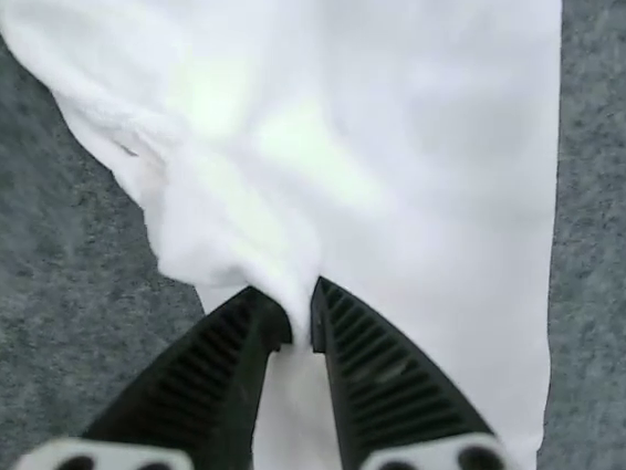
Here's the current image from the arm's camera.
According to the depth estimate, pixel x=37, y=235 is 6.5 in from the camera.
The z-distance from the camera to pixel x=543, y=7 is 5.4 in.
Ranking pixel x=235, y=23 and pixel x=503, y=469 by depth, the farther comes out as pixel x=235, y=23.
